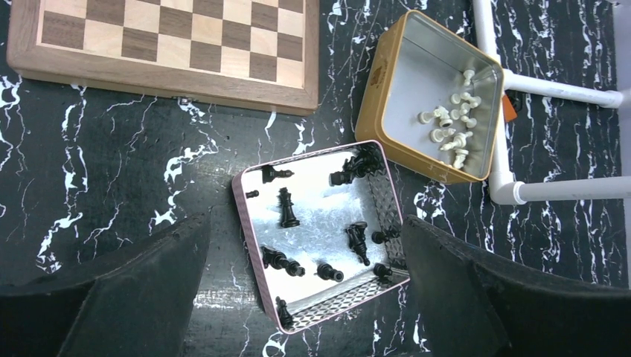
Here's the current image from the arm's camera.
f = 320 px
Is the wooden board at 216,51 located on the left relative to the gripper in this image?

yes

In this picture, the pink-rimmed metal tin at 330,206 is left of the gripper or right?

right

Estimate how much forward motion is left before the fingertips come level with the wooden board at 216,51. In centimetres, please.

approximately 23.9 cm

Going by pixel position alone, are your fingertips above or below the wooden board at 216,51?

below

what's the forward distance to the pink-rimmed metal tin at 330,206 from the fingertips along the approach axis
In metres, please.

approximately 0.147 m

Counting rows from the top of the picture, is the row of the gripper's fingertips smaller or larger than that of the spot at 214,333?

smaller

